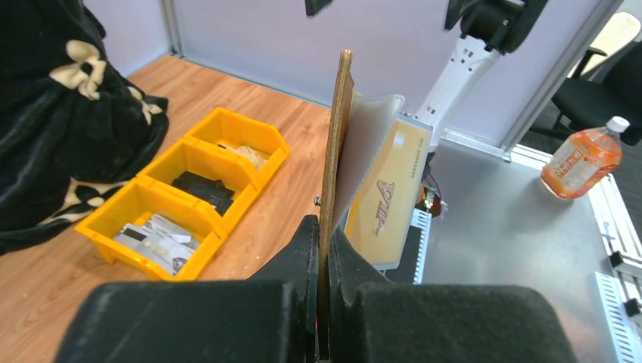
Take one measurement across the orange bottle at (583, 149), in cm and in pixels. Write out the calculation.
Real size: about 10.8 cm
Edges: (570, 135), (605, 174)
Size in the image = sqrt((605 - 570)^2 + (174 - 135)^2) = 52 px
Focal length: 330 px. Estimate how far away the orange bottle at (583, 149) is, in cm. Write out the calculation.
Depth = focal length * real size / size in the image = 330 * 10.8 / 52 = 68.5 cm
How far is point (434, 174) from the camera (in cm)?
77.6
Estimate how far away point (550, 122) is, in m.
2.42
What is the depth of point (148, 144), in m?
0.68
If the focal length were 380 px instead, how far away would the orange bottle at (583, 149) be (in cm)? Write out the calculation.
Depth = focal length * real size / size in the image = 380 * 10.8 / 52 = 78.9 cm
